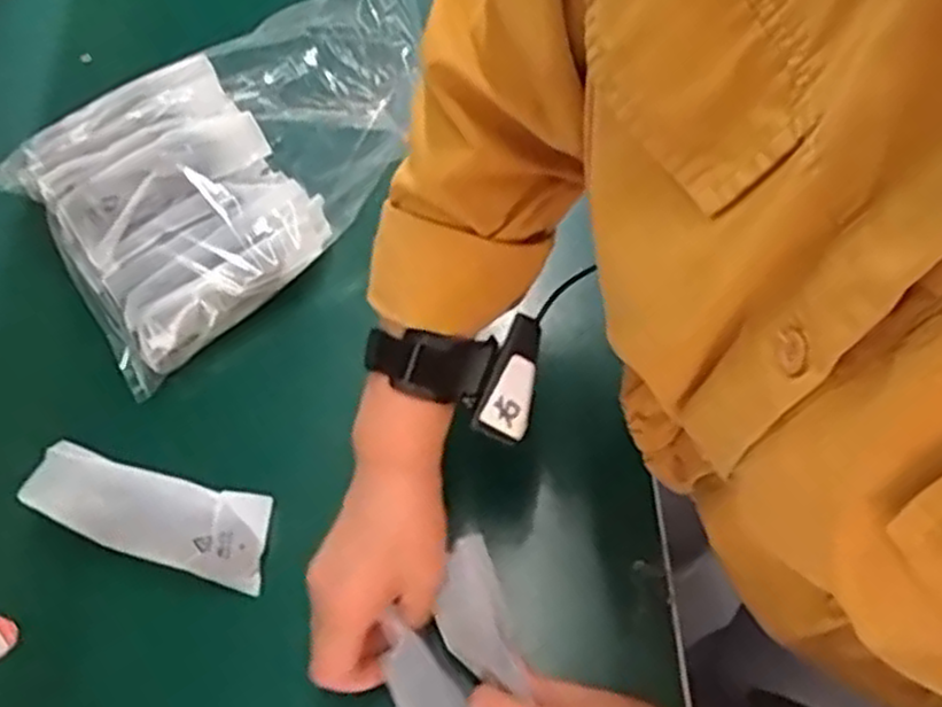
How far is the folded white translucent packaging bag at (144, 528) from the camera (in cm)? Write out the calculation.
Opposite edges: (34, 470), (266, 549)
Physical size ≈ 15.5 cm
Apparent size = √((266 - 34)² + (549 - 470)²) = 245 px
Focal length ≈ 850 px
Depth = focal length · physical size / apparent size = 850 · 15.5 / 245 = 53.8 cm
